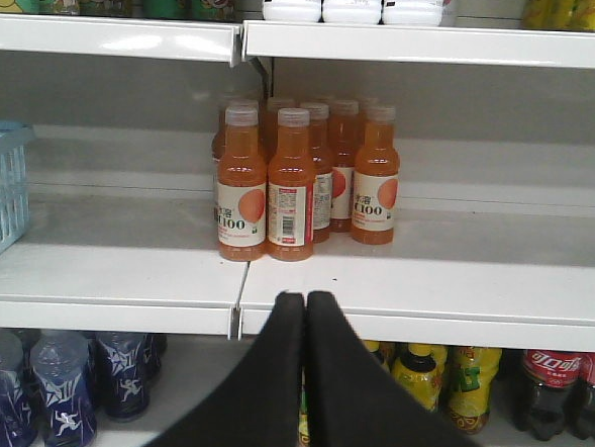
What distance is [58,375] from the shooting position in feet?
2.236

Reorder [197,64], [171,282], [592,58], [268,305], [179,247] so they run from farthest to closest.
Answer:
[197,64] > [179,247] > [171,282] > [268,305] > [592,58]

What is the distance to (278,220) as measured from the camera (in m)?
0.650

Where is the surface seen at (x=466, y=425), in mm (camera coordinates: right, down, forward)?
(260, 310, 784)

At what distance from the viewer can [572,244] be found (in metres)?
0.758

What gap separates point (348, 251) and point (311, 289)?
0.124 meters

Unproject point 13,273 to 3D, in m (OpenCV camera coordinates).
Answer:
(-0.342, 0.060, 0.613)

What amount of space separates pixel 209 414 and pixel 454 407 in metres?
0.800

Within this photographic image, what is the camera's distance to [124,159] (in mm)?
863

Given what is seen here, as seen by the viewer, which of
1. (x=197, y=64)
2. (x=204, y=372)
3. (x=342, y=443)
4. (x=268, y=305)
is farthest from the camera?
(x=204, y=372)

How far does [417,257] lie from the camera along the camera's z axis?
69.5 cm

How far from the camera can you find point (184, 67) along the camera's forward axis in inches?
31.83

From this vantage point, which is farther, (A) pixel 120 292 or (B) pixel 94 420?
(B) pixel 94 420

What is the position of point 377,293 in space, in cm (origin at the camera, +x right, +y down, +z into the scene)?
(9.5, 8.4, 59.9)

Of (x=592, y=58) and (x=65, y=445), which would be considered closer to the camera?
(x=592, y=58)

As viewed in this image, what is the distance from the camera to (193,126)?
2.764 ft

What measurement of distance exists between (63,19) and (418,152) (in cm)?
58.1

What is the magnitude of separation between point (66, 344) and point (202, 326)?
236 mm

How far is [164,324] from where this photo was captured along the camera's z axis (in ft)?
1.864

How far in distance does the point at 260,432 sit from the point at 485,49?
1.489 feet

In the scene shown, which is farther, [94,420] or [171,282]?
[94,420]

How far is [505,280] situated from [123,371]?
56.5 centimetres

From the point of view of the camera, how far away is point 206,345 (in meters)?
0.981
